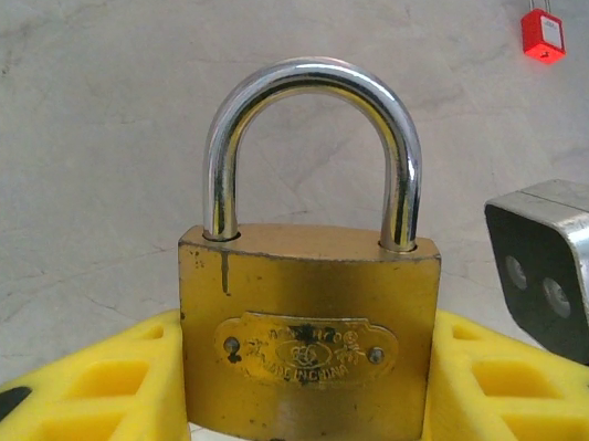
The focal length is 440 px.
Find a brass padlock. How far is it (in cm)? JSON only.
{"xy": [306, 319], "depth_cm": 7.2}
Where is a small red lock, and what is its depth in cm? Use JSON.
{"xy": [543, 29], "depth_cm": 43.9}
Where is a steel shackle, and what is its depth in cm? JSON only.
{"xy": [302, 75], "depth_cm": 7.3}
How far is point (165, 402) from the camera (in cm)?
5.9
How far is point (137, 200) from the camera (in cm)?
25.2
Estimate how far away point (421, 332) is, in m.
0.074
